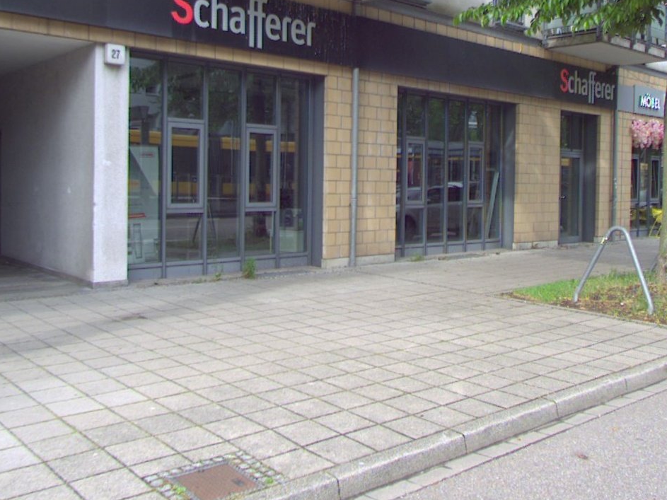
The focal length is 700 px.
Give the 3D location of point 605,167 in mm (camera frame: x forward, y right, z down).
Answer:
(16864, 6494, -1896)

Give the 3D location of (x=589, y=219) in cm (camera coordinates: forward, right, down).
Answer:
(1713, 619, -73)

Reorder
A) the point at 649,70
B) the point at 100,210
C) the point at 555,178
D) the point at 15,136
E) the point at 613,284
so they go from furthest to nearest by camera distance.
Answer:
the point at 649,70, the point at 555,178, the point at 15,136, the point at 613,284, the point at 100,210

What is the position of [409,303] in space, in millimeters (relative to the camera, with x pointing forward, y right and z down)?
(8395, 896, 593)

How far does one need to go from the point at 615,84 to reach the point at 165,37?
11.9 m

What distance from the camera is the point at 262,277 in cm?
997

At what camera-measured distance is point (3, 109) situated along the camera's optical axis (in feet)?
37.1

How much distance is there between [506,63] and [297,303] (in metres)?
7.91

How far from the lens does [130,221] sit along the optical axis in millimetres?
10623

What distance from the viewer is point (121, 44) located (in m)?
8.60

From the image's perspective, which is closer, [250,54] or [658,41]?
[250,54]

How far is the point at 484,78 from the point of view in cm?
1340

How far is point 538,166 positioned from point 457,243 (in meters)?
2.71

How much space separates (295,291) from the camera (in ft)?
29.0

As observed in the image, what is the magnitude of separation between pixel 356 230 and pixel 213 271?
2.52m

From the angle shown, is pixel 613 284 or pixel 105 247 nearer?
pixel 105 247

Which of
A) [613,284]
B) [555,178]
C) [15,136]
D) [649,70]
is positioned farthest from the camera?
[649,70]

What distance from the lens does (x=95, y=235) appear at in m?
8.71

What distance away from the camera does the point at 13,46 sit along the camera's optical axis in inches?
348

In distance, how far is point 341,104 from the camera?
11.2 m

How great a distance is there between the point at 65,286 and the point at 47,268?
1284 millimetres

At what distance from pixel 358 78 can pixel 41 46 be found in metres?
4.79
